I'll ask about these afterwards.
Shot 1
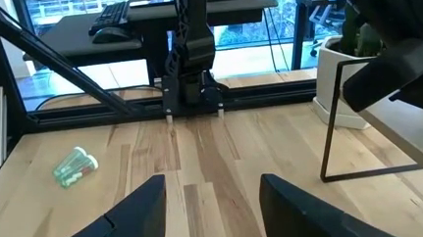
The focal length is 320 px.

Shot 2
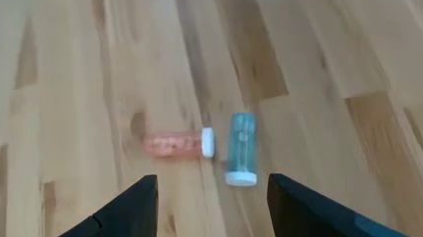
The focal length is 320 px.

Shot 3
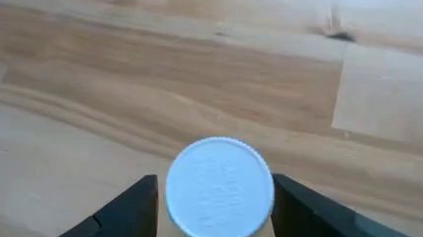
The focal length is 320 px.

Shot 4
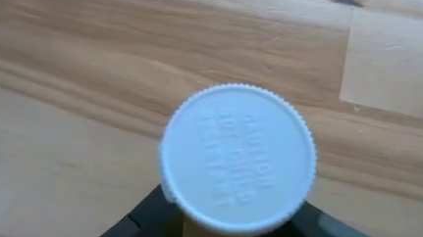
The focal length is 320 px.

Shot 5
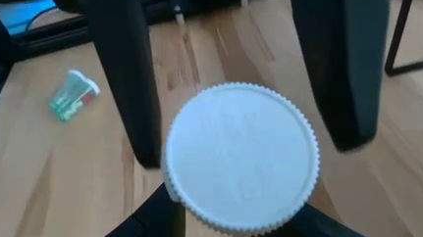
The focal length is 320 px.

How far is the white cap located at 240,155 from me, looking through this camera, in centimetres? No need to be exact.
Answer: 7
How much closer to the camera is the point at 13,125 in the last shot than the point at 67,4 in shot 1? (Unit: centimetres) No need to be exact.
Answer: 300
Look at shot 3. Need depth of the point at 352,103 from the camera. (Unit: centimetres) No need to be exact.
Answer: 15
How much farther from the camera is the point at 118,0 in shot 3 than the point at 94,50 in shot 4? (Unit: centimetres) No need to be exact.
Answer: 5
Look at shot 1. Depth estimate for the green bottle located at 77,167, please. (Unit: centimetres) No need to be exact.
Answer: 50
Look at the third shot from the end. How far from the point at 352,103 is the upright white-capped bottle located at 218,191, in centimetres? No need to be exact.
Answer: 9
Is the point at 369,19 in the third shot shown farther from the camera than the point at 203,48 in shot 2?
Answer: no
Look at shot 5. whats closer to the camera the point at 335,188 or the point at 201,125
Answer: point at 201,125
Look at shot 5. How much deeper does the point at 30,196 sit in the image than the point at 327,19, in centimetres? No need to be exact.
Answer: 25
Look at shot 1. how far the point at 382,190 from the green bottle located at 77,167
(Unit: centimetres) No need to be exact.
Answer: 46
